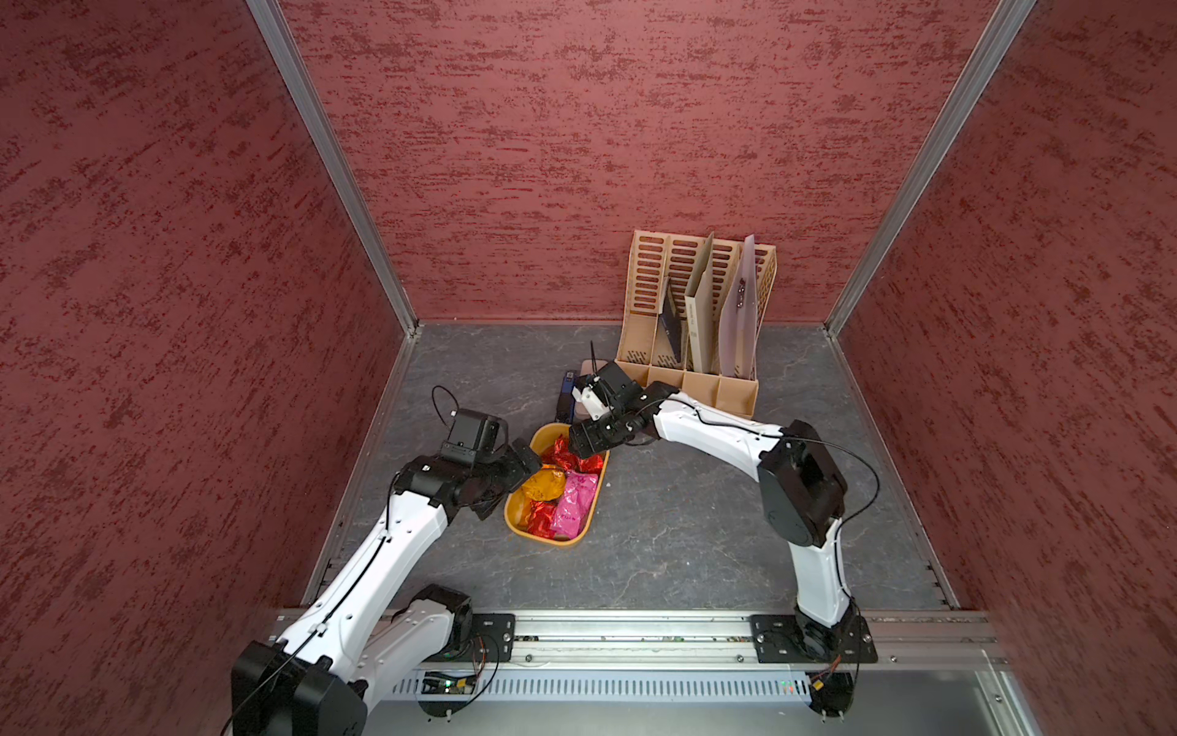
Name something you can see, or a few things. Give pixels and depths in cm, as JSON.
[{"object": "lilac clipboard in organizer", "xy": [738, 323], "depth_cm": 119.2}, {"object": "aluminium base rail", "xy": [582, 642], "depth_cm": 76.8}, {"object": "white vented cable channel", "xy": [469, 688], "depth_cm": 72.2}, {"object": "black folder in organizer", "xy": [673, 323], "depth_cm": 103.9}, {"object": "beige folder in organizer", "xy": [698, 295], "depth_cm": 86.6}]
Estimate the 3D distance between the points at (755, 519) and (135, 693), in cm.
94.9
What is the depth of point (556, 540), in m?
0.807
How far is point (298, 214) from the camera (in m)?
0.822
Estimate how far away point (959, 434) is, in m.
0.841
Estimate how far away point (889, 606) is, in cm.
79.9
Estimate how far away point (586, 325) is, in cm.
123.6
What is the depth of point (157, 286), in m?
0.559
